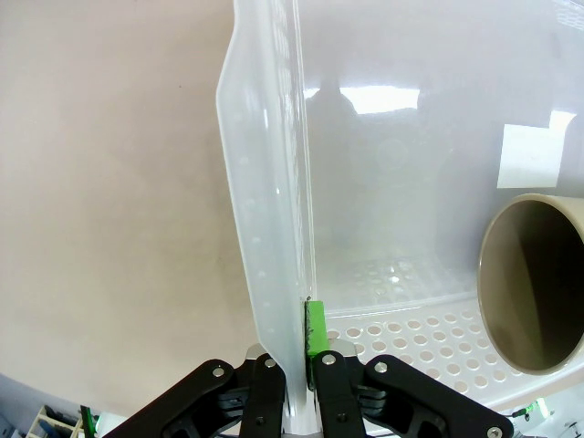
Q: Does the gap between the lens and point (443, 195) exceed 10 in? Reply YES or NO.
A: NO.
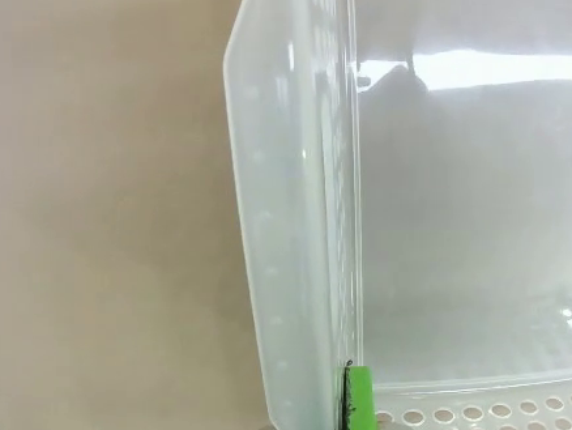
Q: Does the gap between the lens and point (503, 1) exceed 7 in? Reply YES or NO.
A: NO.
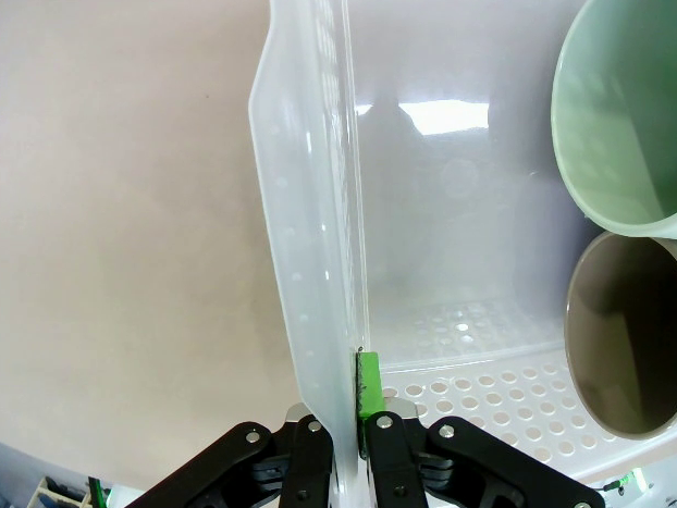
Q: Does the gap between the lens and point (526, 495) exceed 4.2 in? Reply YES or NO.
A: NO.
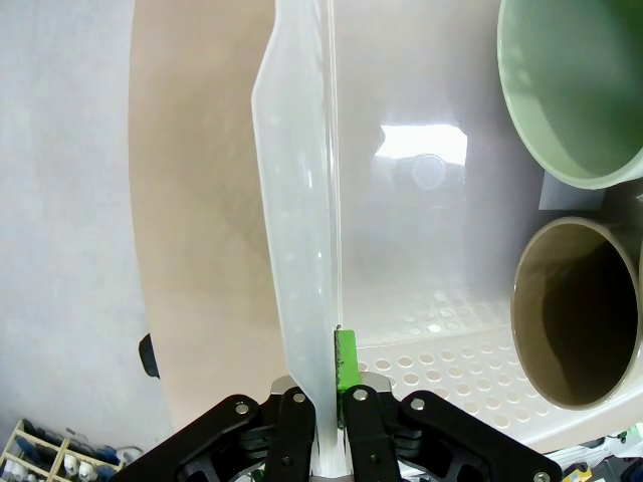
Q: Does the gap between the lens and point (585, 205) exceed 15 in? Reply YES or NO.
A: NO.
